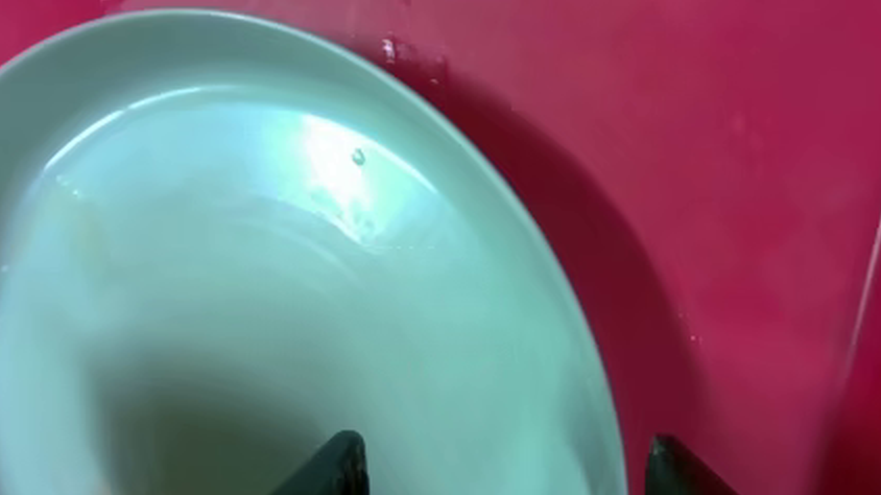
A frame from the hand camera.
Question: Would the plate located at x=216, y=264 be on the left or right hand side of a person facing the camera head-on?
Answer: right

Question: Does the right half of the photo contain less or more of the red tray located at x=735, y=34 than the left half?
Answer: more

